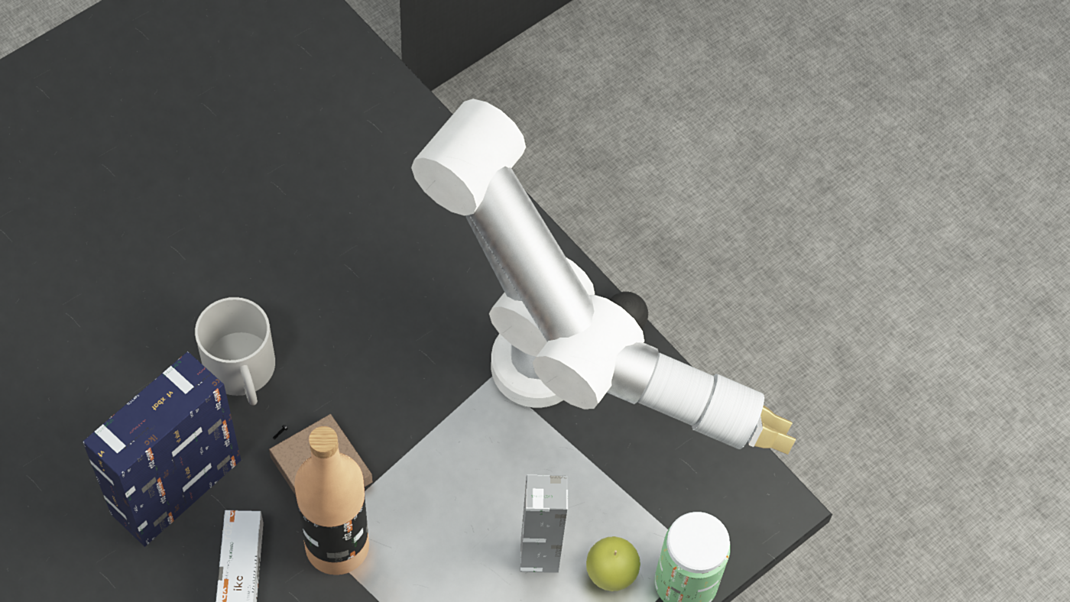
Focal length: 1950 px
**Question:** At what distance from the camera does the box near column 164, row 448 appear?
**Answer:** 2.18 metres

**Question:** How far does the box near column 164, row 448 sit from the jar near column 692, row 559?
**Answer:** 0.60 metres

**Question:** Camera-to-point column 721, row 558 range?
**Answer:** 2.19 metres

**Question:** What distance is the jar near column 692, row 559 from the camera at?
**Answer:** 2.19 metres

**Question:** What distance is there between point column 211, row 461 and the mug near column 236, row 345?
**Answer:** 0.19 metres

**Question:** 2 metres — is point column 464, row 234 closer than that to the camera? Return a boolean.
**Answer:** false

